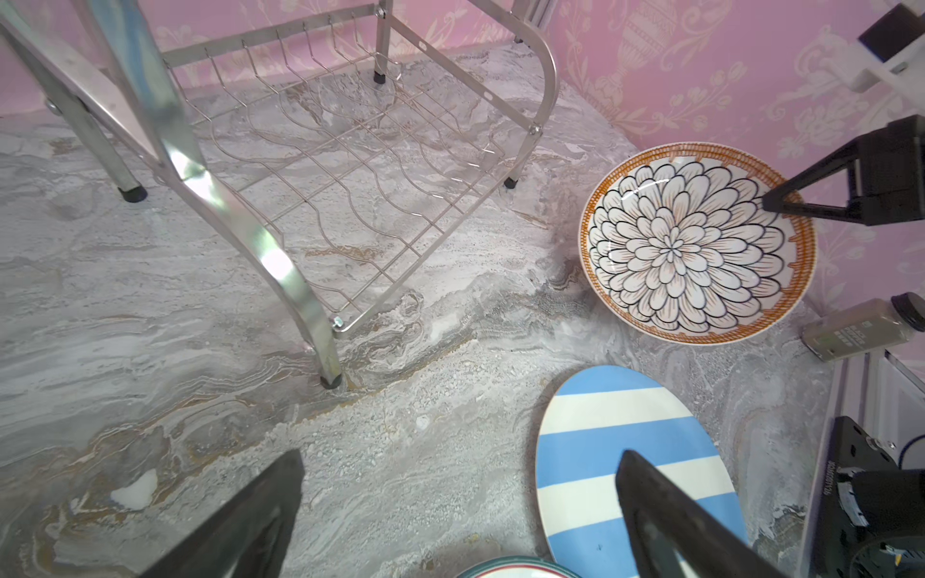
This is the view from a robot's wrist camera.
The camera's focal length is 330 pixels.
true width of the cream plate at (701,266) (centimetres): 18.2
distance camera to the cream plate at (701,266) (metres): 0.338
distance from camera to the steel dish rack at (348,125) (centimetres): 39.5
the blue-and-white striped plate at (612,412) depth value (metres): 0.312
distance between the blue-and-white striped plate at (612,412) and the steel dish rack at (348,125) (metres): 0.416
